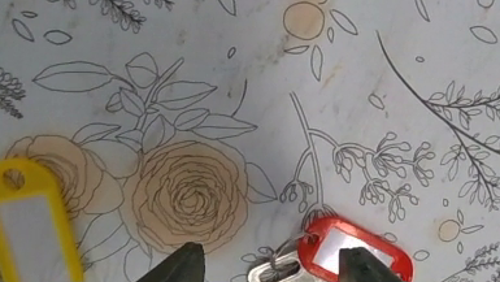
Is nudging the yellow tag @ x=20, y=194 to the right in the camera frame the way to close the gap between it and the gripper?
yes

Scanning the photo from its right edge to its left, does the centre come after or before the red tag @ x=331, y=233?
after

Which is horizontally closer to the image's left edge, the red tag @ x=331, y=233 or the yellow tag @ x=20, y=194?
the yellow tag

